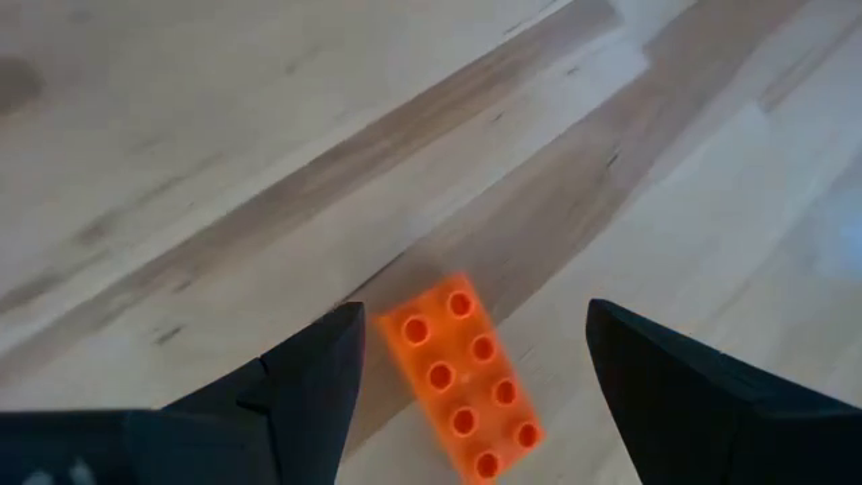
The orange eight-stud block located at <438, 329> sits 1.3 inches from the gripper's fingertips.
